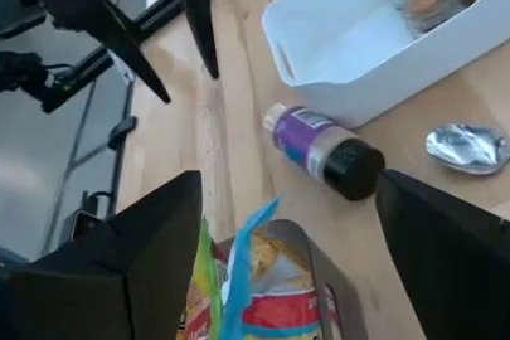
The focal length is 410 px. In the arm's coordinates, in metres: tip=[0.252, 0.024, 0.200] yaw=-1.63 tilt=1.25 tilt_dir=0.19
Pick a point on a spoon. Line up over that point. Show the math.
Spoon: pixel (471, 149)
Spot straight below the gripper: below the picture
Error right in the picture: about 0.042 m
Error up in the picture: about 0.113 m
Picture right, in the arm's axes = (cos(yaw), sin(yaw)) = (cos(-1.63), sin(-1.63)) = (-0.059, -0.998)
Picture up, in the arm's axes = (-sin(yaw), cos(yaw)) = (0.998, -0.059)
Move = error right * picture right + error up * picture up = 0.042 * (-0.059, -0.998) + 0.113 * (0.998, -0.059) = (0.110, -0.049) m
New position = tip + move = (0.252, 0.024) + (0.110, -0.049) = (0.362, -0.025) m
Distance to move = sqrt(0.110^2 + (-0.049)^2) = 0.120 m
Already lined up (within 0.02 m)? 0.120 >= 0.02, so no
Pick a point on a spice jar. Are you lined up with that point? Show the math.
Spice jar: pixel (432, 6)
Spot straight below the gripper: below the picture
Error right in the picture: about 0.065 m
Error up in the picture: about 0.212 m
Picture right, in the arm's axes = (cos(yaw), sin(yaw)) = (cos(-1.63), sin(-1.63)) = (-0.059, -0.998)
Picture up, in the arm's axes = (-sin(yaw), cos(yaw)) = (0.998, -0.059)
Move = error right * picture right + error up * picture up = 0.065 * (-0.059, -0.998) + 0.212 * (0.998, -0.059) = (0.208, -0.077) m
New position = tip + move = (0.252, 0.024) + (0.208, -0.077) = (0.460, -0.053) m
Distance to move = sqrt(0.208^2 + (-0.077)^2) = 0.222 m
Lined up (within 0.02 m)? 0.222 >= 0.02, so no
